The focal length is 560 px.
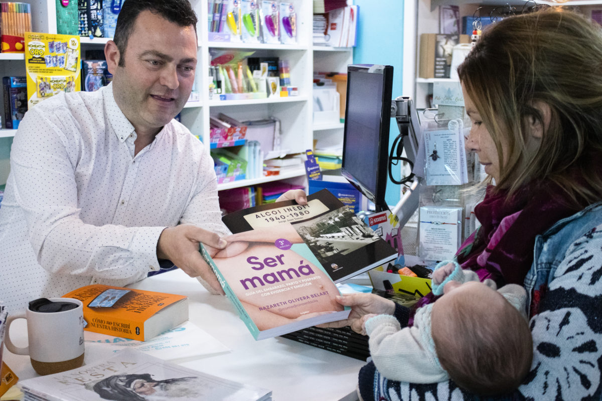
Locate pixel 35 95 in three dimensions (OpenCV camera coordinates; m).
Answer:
(-1.21, -0.48, 2.54)

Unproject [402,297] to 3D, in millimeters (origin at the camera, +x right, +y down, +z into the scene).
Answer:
(235, 225, 1285)

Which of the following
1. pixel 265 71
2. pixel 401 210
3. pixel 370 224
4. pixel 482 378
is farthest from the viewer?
pixel 265 71

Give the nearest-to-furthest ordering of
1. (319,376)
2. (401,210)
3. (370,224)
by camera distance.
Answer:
(319,376) < (370,224) < (401,210)

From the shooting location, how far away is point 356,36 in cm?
425

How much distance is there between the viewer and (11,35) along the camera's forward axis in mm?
2506

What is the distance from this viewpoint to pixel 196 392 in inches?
35.2

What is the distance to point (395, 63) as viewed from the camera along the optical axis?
396 centimetres

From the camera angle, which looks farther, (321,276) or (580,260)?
(321,276)

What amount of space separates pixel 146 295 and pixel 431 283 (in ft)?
2.10

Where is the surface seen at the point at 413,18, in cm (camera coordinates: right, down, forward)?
(74, -120, 365)

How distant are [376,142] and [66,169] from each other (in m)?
0.90

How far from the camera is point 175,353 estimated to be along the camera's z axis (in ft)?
3.65

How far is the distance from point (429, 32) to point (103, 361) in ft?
11.0

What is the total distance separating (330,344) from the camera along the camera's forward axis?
3.76 feet

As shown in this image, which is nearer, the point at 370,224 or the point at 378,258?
the point at 378,258

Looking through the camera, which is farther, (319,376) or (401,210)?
(401,210)

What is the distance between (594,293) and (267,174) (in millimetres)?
3204

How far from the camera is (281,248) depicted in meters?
1.15

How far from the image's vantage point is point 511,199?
1.04 m

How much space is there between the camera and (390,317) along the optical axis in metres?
1.02

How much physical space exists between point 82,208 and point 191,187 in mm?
368

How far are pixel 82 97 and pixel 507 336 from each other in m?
1.52
